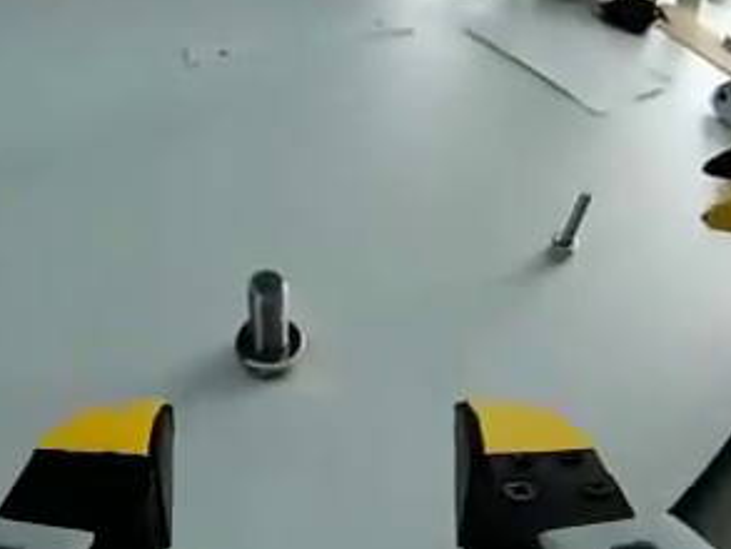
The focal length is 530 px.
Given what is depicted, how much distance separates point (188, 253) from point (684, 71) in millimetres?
787

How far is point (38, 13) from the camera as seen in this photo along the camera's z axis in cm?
60.9

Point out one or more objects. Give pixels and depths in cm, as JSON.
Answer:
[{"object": "white table", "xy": [101, 168], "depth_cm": 39.4}, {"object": "thinner upright stud", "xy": [572, 228], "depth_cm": 36.0}, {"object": "thick grey threaded stud", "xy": [270, 318], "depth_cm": 26.2}]

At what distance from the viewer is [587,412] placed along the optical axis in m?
0.295

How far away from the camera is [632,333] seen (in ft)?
1.113

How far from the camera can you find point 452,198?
41.6cm

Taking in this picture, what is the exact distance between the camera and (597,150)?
49.0 cm

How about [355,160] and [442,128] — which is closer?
[355,160]

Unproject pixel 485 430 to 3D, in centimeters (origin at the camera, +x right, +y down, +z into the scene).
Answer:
(2.4, 3.2, 10.1)

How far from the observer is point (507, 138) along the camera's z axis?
1.596 feet

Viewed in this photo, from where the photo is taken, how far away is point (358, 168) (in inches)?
16.82

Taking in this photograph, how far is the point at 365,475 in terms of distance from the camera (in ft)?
0.856

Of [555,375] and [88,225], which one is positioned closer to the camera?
[555,375]

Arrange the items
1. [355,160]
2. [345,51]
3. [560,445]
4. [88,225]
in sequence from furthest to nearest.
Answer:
[345,51], [355,160], [88,225], [560,445]

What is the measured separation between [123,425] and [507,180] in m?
0.400

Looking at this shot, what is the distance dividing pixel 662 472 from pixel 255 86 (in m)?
0.488

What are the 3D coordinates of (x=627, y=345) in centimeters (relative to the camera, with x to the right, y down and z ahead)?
(18.0, 5.5, 33.1)

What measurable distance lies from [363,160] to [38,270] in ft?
0.891
